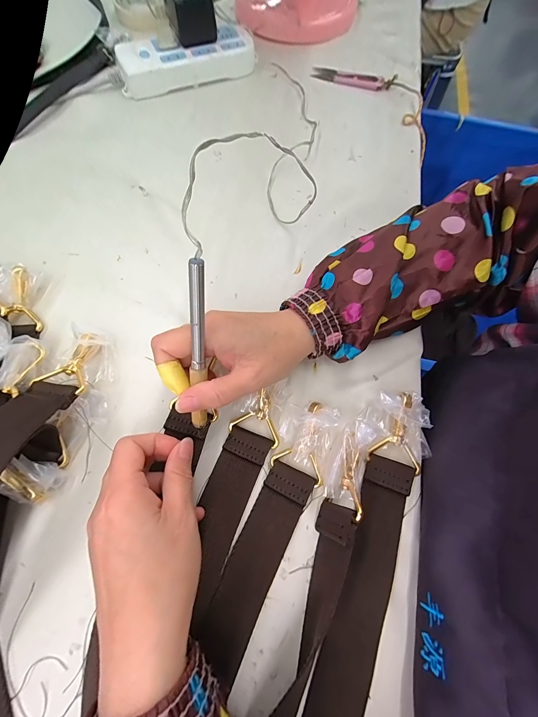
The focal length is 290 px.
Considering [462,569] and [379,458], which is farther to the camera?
[379,458]

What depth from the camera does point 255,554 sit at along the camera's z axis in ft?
0.713

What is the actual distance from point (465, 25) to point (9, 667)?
165.8cm

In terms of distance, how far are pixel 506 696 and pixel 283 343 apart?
0.223 meters

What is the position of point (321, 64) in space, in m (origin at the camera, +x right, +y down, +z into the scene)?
(0.077, -0.429, 0.429)

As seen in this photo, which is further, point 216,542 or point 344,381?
point 344,381

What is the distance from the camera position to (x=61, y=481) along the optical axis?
0.224 m

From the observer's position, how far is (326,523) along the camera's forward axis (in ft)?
0.693

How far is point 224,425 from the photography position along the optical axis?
0.251m

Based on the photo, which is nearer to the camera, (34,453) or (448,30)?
(34,453)

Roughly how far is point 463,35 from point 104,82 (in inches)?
51.26

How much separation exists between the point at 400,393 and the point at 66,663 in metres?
0.303

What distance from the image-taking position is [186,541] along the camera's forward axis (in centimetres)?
17.2

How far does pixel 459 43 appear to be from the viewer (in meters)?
1.027

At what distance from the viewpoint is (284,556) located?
218 millimetres

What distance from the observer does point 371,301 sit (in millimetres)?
225

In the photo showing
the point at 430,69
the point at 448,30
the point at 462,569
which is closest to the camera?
the point at 462,569

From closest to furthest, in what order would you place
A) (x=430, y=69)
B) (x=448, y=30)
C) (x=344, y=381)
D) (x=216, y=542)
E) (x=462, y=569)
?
(x=462, y=569) → (x=216, y=542) → (x=344, y=381) → (x=448, y=30) → (x=430, y=69)

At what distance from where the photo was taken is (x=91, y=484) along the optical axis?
232 mm

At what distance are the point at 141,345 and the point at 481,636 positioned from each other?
30.8cm

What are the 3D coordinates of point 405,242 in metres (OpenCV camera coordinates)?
(0.111, -0.095, 0.239)

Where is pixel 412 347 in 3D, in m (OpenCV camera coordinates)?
(0.136, -0.011, 0.277)

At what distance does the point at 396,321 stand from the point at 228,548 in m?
0.226
